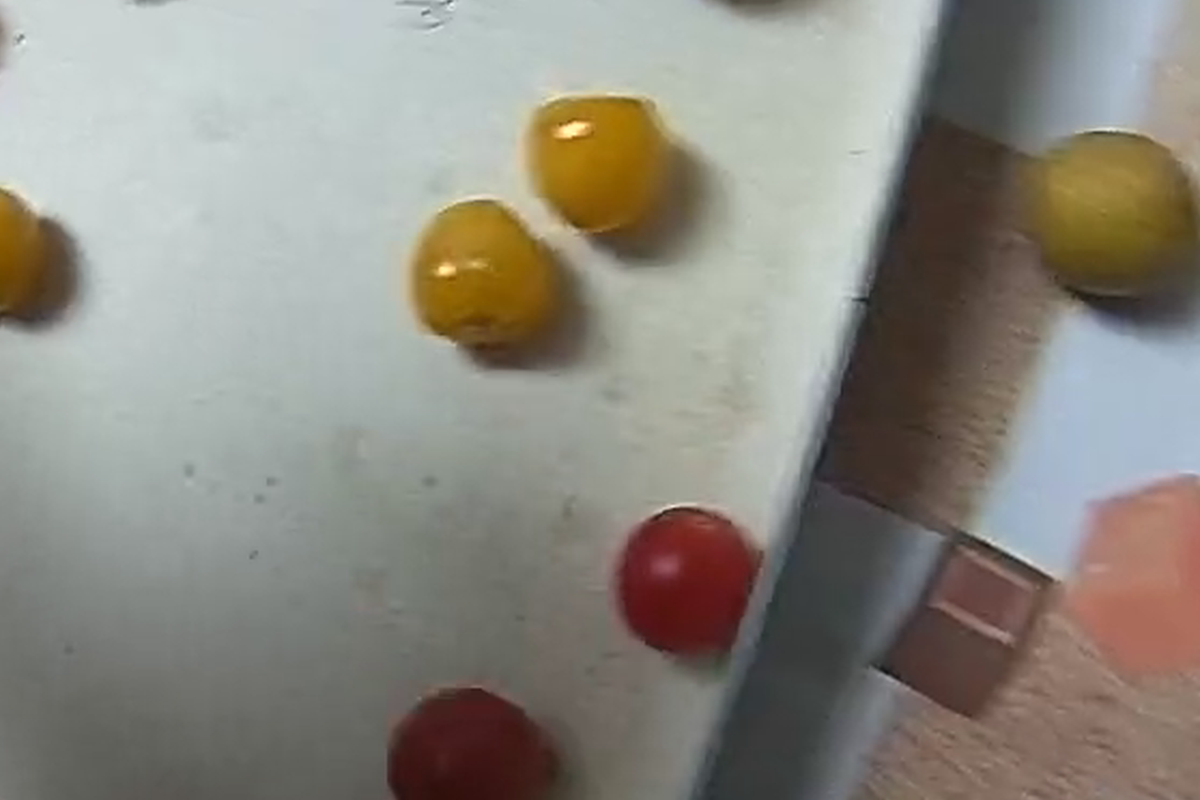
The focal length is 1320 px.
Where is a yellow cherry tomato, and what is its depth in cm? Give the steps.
Position in the image: (598, 153)
Edge pixels: (527, 165), (667, 165)
Span in the image = 667 − 527 = 140 px
Physical span ≈ 2.1 cm
Depth = focal length × physical span ÷ span in the image = 1320 × 2.1 ÷ 140 = 19.8 cm
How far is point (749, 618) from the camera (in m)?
0.176
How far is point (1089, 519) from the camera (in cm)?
19.6
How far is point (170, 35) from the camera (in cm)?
22.8
